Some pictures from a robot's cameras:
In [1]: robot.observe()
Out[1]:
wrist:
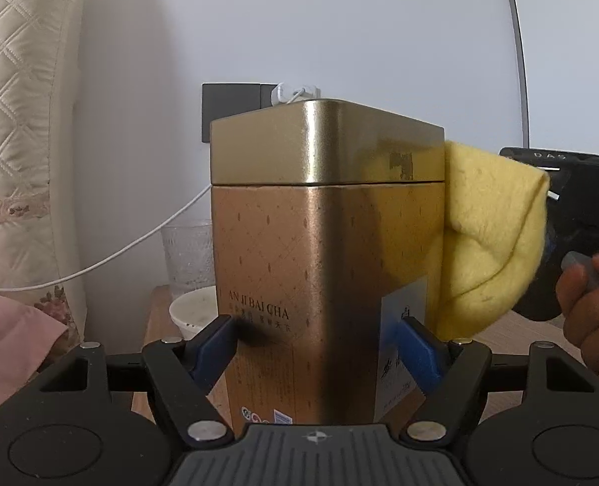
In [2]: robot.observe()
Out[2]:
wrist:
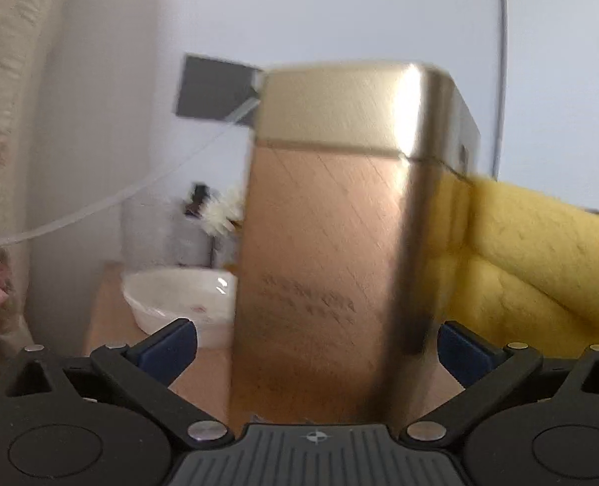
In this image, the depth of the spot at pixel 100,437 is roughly 56mm.
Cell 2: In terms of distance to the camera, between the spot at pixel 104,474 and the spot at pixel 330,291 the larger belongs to the spot at pixel 330,291.
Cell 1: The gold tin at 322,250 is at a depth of 108mm.
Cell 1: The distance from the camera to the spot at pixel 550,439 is 49mm.
